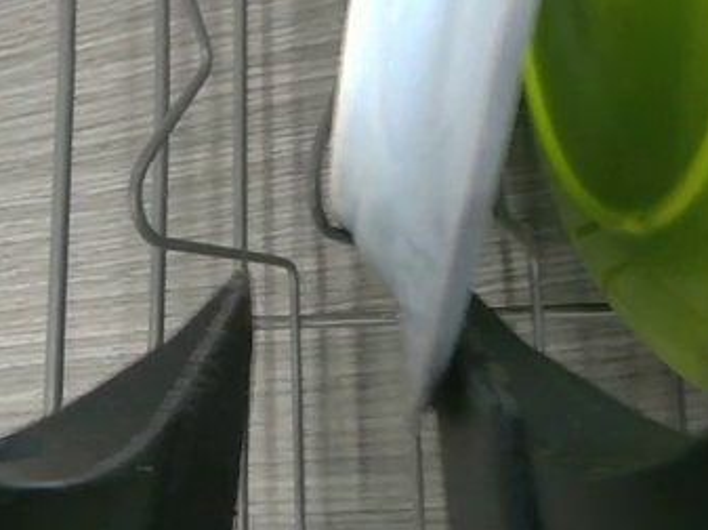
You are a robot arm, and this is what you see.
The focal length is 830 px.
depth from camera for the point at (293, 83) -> 23.7 centimeters
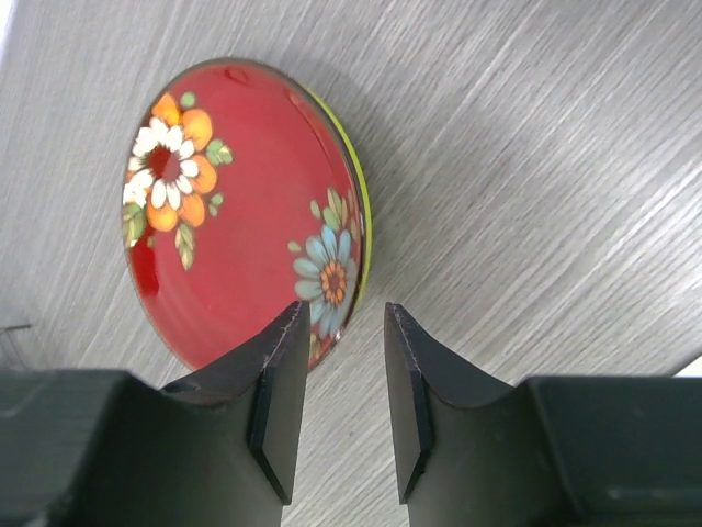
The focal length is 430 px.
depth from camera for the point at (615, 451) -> 3.0 centimeters
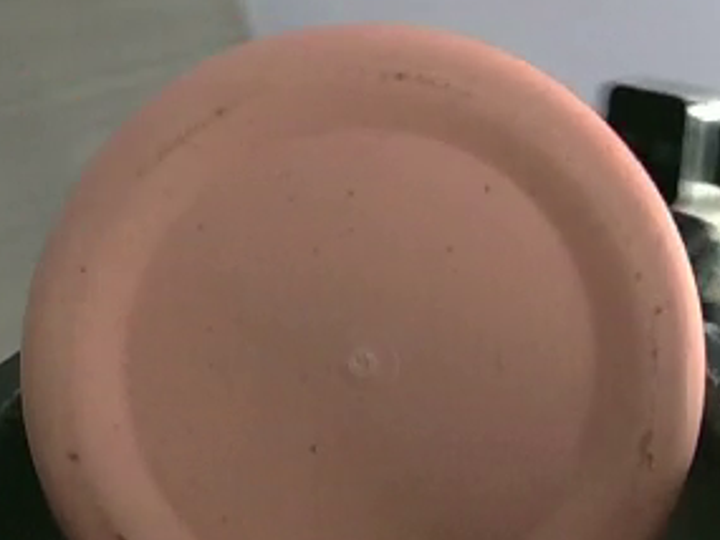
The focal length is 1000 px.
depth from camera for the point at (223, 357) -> 8.7 centimeters
